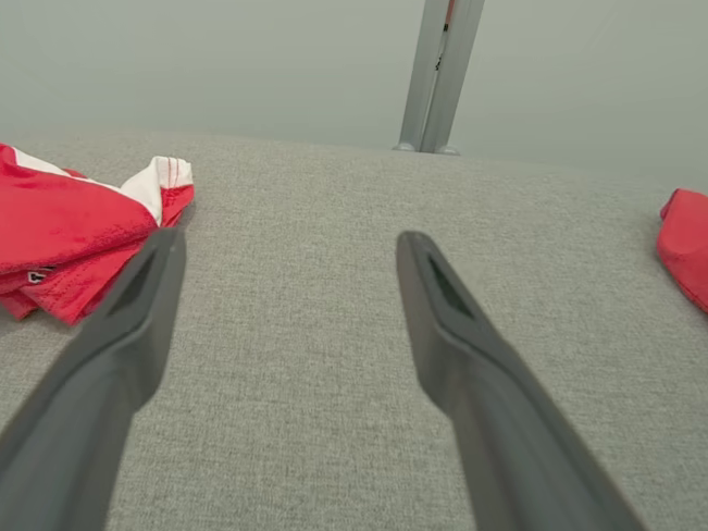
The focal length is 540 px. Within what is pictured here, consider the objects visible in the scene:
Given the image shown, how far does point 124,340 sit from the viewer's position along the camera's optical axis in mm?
75

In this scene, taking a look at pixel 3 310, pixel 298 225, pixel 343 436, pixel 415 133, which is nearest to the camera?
pixel 343 436

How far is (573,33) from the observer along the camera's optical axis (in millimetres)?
732

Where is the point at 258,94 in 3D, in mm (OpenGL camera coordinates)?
(-135, 246, -734)

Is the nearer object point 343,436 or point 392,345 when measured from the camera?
point 343,436

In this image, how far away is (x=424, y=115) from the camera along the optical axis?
2.576ft

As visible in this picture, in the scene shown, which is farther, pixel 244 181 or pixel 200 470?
pixel 244 181

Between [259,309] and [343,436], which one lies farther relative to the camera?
[259,309]

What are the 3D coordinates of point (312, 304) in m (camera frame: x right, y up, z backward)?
(-0.022, -0.020, -0.281)

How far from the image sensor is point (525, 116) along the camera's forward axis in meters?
0.80

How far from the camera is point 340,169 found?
41.3 centimetres

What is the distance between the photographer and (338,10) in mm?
680

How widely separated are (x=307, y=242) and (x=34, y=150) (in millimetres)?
261

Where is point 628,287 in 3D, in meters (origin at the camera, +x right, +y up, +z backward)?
(0.155, -0.012, -0.330)

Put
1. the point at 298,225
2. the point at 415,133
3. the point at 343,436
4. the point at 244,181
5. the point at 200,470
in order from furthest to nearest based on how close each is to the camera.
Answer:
the point at 415,133, the point at 244,181, the point at 298,225, the point at 343,436, the point at 200,470

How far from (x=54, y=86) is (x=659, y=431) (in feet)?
2.56

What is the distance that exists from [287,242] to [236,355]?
94 mm

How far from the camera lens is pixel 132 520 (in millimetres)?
186

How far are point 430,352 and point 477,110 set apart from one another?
2.485 feet

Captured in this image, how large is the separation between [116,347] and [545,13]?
780mm

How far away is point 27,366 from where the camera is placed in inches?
8.85

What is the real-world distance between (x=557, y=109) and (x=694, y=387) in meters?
0.61

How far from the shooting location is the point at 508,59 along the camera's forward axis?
746 mm
